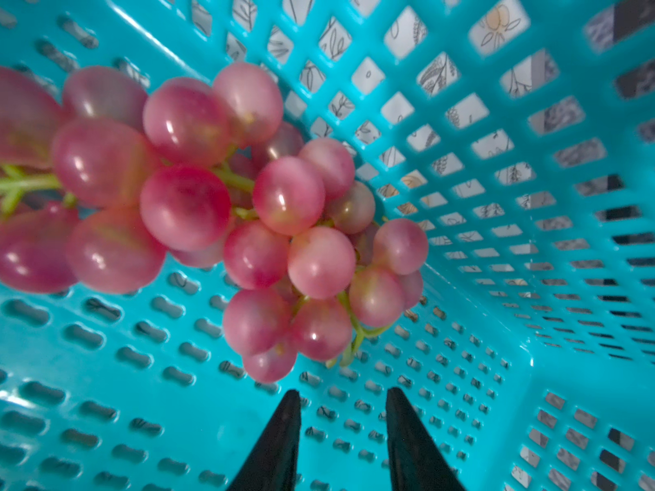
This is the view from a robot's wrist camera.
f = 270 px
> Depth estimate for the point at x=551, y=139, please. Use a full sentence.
The distance from the camera to the point at x=551, y=139 is 2.5 inches.
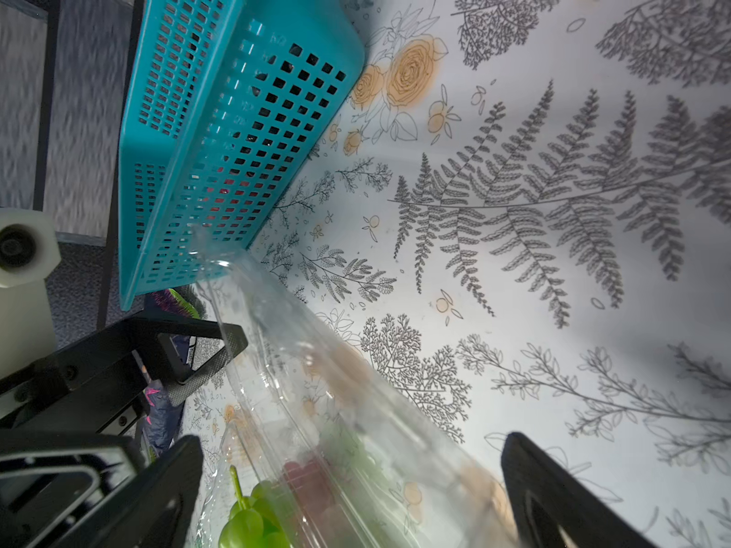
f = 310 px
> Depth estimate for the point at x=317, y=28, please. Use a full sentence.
The distance from the camera to the point at x=317, y=28 is 7.1 inches.
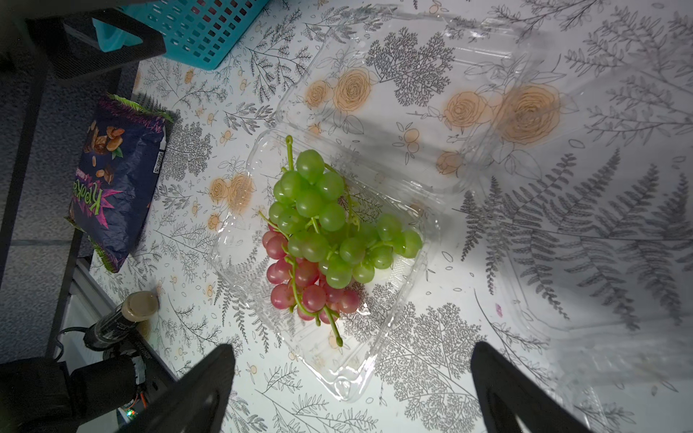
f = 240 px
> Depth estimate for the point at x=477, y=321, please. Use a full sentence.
The distance from the camera to the point at x=477, y=321 is 6.9 inches.
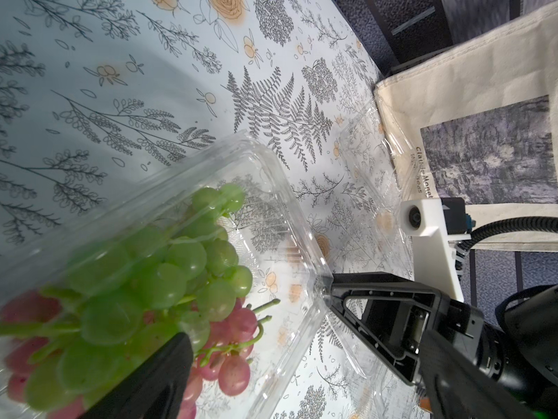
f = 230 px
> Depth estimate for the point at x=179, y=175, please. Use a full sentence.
The distance from the camera to the point at x=179, y=175 is 6.9 inches.
